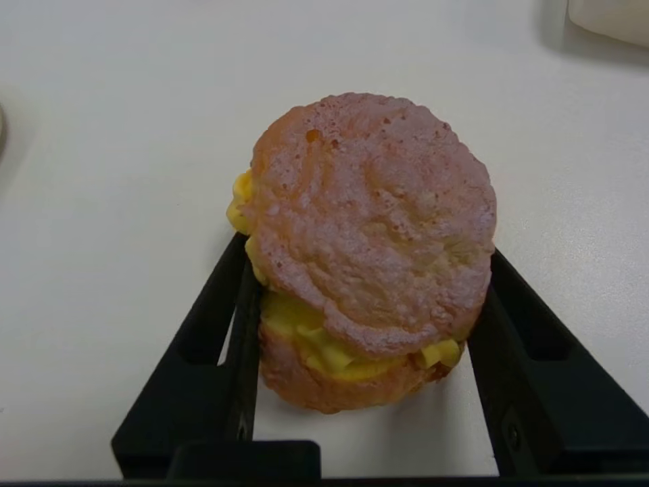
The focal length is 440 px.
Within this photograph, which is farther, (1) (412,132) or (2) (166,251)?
(2) (166,251)

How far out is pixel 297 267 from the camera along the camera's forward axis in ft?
0.315

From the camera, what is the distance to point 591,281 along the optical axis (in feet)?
0.428

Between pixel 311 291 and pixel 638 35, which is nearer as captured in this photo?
pixel 311 291

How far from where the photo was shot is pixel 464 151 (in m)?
0.104

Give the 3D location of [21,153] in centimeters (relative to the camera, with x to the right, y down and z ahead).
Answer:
(-11.8, -3.5, 16.7)

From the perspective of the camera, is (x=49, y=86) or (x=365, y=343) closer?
(x=365, y=343)

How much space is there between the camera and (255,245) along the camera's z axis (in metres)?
0.099

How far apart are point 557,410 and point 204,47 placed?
16.8cm

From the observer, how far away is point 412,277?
0.311 ft

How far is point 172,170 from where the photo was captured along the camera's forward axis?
0.157 metres

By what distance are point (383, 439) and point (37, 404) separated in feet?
0.366

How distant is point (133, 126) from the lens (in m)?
0.165

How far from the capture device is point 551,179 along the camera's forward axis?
0.140m

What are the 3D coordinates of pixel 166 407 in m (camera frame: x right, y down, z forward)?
(-0.028, 0.029, 0.077)

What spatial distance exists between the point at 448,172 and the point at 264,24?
112mm

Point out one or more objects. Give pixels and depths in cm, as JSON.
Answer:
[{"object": "desk", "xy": [59, 305], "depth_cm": 14.8}, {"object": "pastry", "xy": [370, 230], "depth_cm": 9.6}]

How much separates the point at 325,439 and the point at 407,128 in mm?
90
